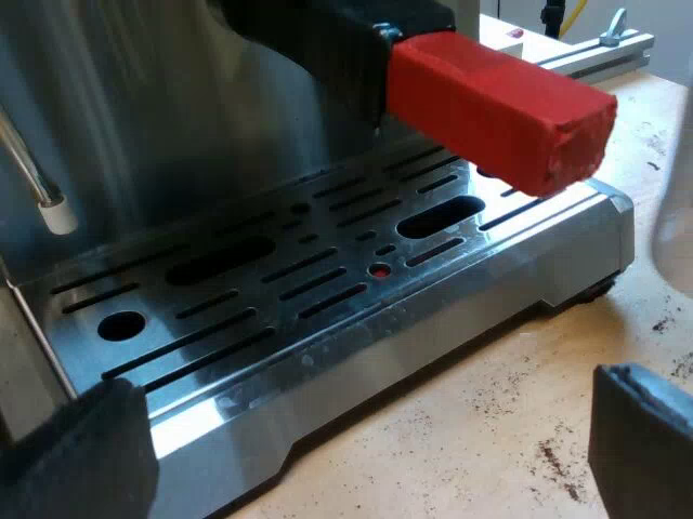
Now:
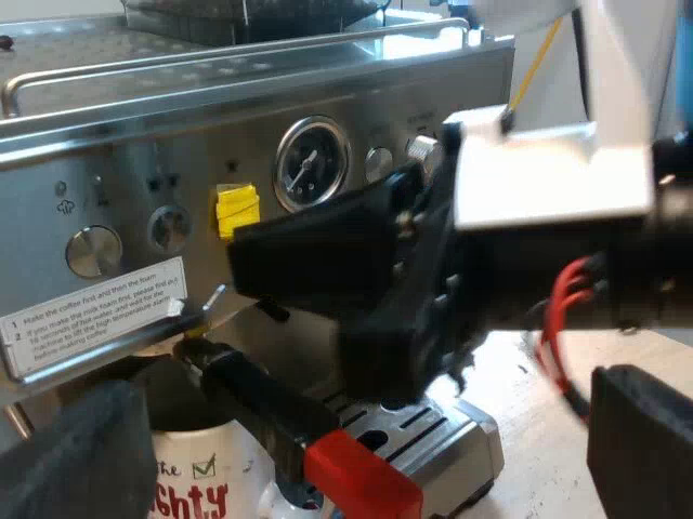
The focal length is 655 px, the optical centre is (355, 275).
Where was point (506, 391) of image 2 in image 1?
[631, 189]
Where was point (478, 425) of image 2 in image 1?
[608, 199]
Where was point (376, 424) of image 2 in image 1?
[469, 190]
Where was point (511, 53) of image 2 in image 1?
out of view
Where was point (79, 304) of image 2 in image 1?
out of view
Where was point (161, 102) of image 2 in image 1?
out of view
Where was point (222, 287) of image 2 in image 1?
out of view
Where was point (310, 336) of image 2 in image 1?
hidden
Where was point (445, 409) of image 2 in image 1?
hidden
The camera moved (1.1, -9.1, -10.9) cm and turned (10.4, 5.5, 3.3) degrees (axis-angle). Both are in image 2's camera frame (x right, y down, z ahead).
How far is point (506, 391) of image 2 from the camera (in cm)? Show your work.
Match in image 1: (631, 189)
Lens distortion: small
Without the rotation = (631, 189) rotated by (-10.4, -5.5, -3.3) degrees = (556, 296)
Parallax in y = 296 - 391 = -95 px
Pixels from centre = 296 - 275 = 21 px
Depth = (focal length * move down - pixels from centre * move ahead) / parallax = (655 * (-9.1) - 21 * (-10.9)) / (-95) = (-5960.5 - (-228.9)) / (-95) = -5731.6 / (-95) = 60.3 cm
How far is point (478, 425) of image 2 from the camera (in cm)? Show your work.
Match in image 1: (608, 199)
Lens distortion: small
Without the rotation = (608, 199) rotated by (-10.4, -5.5, -3.3) degrees = (535, 307)
Parallax in y = 307 - 425 = -118 px
Pixels from centre = 307 - 275 = 32 px
Depth = (focal length * move down - pixels from centre * move ahead) / parallax = (655 * (-9.1) - 32 * (-10.9)) / (-118) = (-5960.5 - (-348.8)) / (-118) = -5611.7 / (-118) = 47.6 cm
